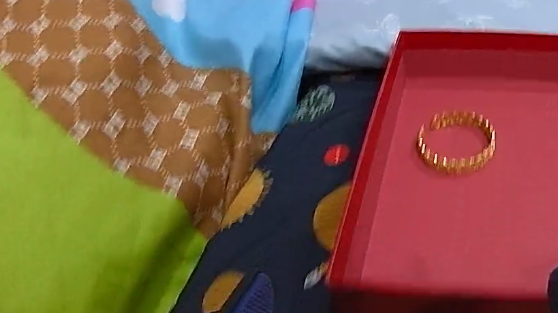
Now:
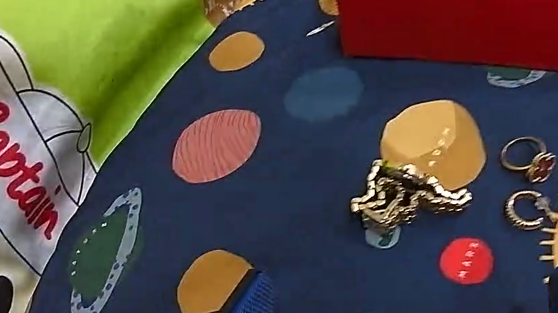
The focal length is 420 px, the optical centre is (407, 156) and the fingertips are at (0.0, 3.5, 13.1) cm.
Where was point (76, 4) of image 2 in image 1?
[52, 271]
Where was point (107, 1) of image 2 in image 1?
[84, 261]
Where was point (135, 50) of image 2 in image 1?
[125, 306]
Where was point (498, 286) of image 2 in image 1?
out of view
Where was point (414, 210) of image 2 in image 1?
out of view
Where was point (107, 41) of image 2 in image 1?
[94, 306]
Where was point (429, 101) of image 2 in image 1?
out of view
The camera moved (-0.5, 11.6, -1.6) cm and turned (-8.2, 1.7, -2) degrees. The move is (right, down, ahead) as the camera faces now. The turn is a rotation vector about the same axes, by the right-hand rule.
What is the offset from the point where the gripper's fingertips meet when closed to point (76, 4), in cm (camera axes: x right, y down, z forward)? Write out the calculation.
Same point in image 1: (52, 271)
Lens distortion: too large to triangulate
Estimated depth ≈ 16.7 cm
Right of the camera ≈ -18.3 cm
Down from the camera ≈ -8.4 cm
From the fingertips = (right, down, depth) - fingertips = (-18.3, -8.4, 16.7) - (0.0, 3.5, 13.1) = (-18.3, -11.9, 3.6) cm
Between the fingers? no
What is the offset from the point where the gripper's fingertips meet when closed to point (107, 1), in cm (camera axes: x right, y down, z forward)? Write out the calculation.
Same point in image 1: (84, 261)
Lens distortion: too large to triangulate
Estimated depth ≈ 18.6 cm
Right of the camera ≈ -17.5 cm
Down from the camera ≈ -9.0 cm
From the fingertips = (right, down, depth) - fingertips = (-17.5, -9.0, 18.6) - (0.0, 3.5, 13.1) = (-17.5, -12.5, 5.5) cm
Between the fingers? no
